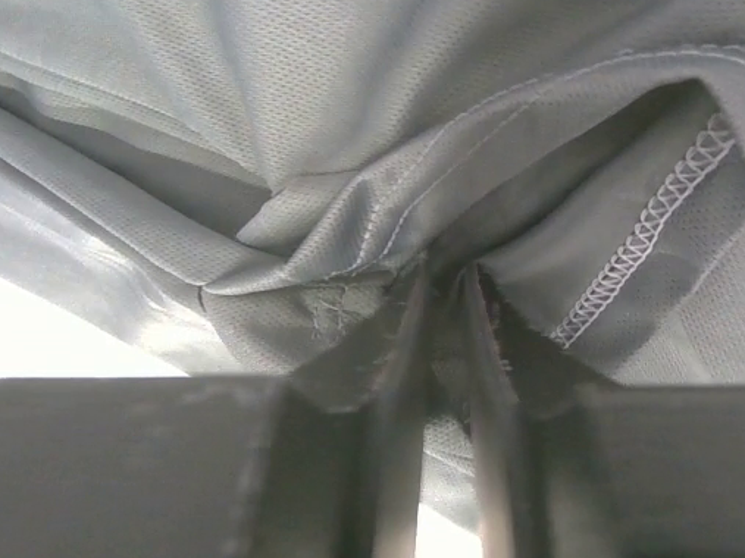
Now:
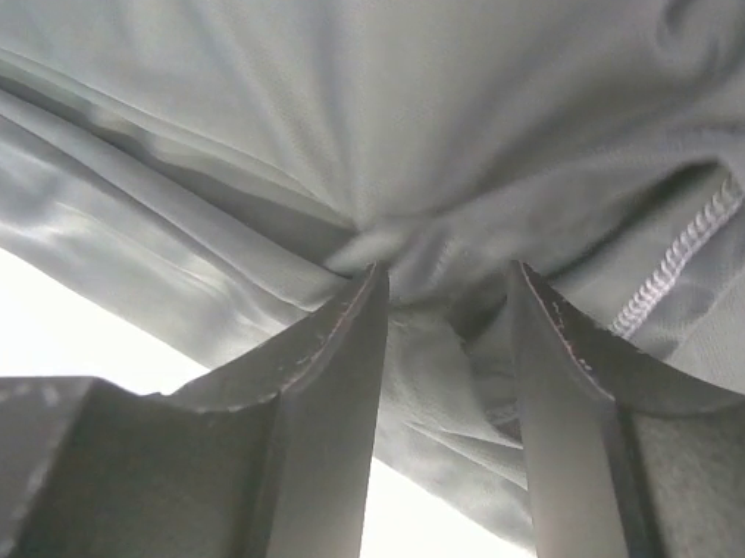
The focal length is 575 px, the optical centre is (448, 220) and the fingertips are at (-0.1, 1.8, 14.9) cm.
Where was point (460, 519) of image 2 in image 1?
[430, 512]
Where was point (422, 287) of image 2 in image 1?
[349, 261]
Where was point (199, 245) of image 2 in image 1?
[86, 220]
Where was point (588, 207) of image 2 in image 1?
[537, 153]
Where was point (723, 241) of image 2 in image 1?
[711, 196]
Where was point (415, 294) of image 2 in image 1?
[342, 271]
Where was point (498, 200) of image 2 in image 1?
[426, 149]
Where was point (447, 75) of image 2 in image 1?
out of view
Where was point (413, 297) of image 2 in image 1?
[341, 274]
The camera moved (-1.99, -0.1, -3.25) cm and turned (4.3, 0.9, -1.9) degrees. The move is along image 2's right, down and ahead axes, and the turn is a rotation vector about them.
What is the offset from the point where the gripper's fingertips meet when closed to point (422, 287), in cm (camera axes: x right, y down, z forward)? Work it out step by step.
Match in image 1: (349, 261)
Lens distortion: small
Corrected for the turn = (349, 261) rotated by (-4.3, -0.9, 1.9) degrees = (337, 301)
Parallax in x = 337 - 422 = -85 px
Pixels from centre = 337 - 448 = -111 px
Depth = (focal length * move right - pixels from centre * move ahead) / parallax = (575 * (-1.99) - (-111) * (-3.25)) / (-85) = (-1144.25 - 360.75) / (-85) = -1505 / (-85) = 17.7 cm
Right of the camera = (x - centre x) * depth / focal length = (422 - 448) * 17.7 / 575 = -0.8 cm
Down from the camera = (y - centre y) * depth / focal length = (287 - 220) * 17.7 / 575 = 2.1 cm
From the fingertips = (right, down, depth) - fingertips = (-0.8, 2.1, 17.7) - (-0.1, 1.8, 14.9) = (-0.7, 0.3, 2.8) cm
Between the fingers? no
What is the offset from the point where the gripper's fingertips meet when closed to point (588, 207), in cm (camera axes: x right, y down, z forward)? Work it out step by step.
Match in image 1: (537, 153)
Lens distortion: small
Corrected for the turn = (537, 153) rotated by (-4.3, -0.9, 1.9) degrees = (529, 199)
Parallax in x = 529 - 588 = -59 px
Pixels from centre = 529 - 448 = 81 px
Depth = (focal length * move right - pixels from centre * move ahead) / parallax = (575 * (-1.99) - 81 * (-3.25)) / (-59) = (-1144.25 - (-263.25)) / (-59) = -881 / (-59) = 14.9 cm
Right of the camera = (x - centre x) * depth / focal length = (588 - 448) * 14.9 / 575 = 3.6 cm
Down from the camera = (y - centre y) * depth / focal length = (207 - 220) * 14.9 / 575 = -0.3 cm
From the fingertips = (right, down, depth) - fingertips = (3.6, -0.3, 14.9) - (-0.1, 1.8, 14.9) = (3.7, -2.1, 0.0) cm
Between the fingers? no
